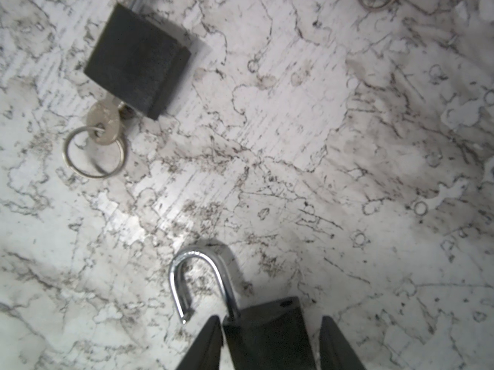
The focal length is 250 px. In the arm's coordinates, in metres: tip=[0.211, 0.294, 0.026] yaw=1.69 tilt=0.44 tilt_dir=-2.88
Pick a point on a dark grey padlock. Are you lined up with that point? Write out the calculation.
Dark grey padlock: pixel (267, 337)
Going straight down, the gripper lands at: (270, 331)
Offset right in the image ≈ -0.001 m
Offset up in the image ≈ -0.002 m
Image right, in the arm's axes = (cos(yaw), sin(yaw)) = (cos(1.69), sin(1.69)) = (-0.119, 0.993)
Image up, in the arm's axes = (-sin(yaw), cos(yaw)) = (-0.993, -0.119)
Move = offset right × image right + offset up × image up = -0.001 × (-0.119, 0.993) + (-0.002) × (-0.993, -0.119) = (0.002, -0.001) m
New position = tip + move = (0.211, 0.294) + (0.002, -0.001) = (0.213, 0.293) m
Distance to move = √(0.002² + (-0.001)²) = 0.002 m
Lined up (within 0.02 m)? 0.002 < 0.02, so yes
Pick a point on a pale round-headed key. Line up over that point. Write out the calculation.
Pale round-headed key: pixel (103, 115)
Going straight down, the gripper lands at: (270, 331)
Offset right in the image ≈ -0.064 m
Offset up in the image ≈ 0.076 m
Image right, in the arm's axes = (cos(yaw), sin(yaw)) = (cos(1.69), sin(1.69)) = (-0.119, 0.993)
Image up, in the arm's axes = (-sin(yaw), cos(yaw)) = (-0.993, -0.119)
Move = offset right × image right + offset up × image up = -0.064 × (-0.119, 0.993) + 0.076 × (-0.993, -0.119) = (-0.068, -0.073) m
New position = tip + move = (0.211, 0.294) + (-0.068, -0.073) = (0.143, 0.221) m
Distance to move = √((-0.068)² + (-0.073)²) = 0.100 m
Lined up to begin with (within 0.02 m)? 0.100 ≥ 0.02, so no
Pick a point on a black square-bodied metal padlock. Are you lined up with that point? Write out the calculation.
Black square-bodied metal padlock: pixel (138, 59)
Going straight down, the gripper lands at: (270, 331)
Offset right in the image ≈ -0.047 m
Offset up in the image ≈ 0.094 m
Image right, in the arm's axes = (cos(yaw), sin(yaw)) = (cos(1.69), sin(1.69)) = (-0.119, 0.993)
Image up, in the arm's axes = (-sin(yaw), cos(yaw)) = (-0.993, -0.119)
Move = offset right × image right + offset up × image up = -0.047 × (-0.119, 0.993) + 0.094 × (-0.993, -0.119) = (-0.088, -0.058) m
New position = tip + move = (0.211, 0.294) + (-0.088, -0.058) = (0.123, 0.236) m
Distance to move = √((-0.088)² + (-0.058)²) = 0.105 m
Lined up (within 0.02 m)? 0.105 ≥ 0.02, so no
